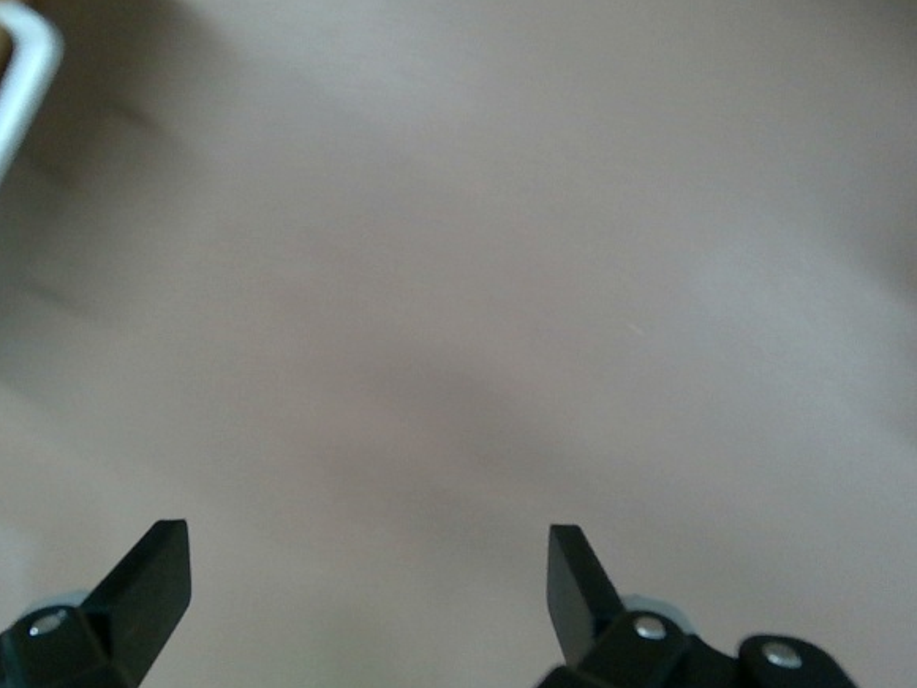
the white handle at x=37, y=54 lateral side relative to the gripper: Left
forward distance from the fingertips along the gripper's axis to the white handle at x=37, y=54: 23 cm
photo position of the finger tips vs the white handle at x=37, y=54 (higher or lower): Lower
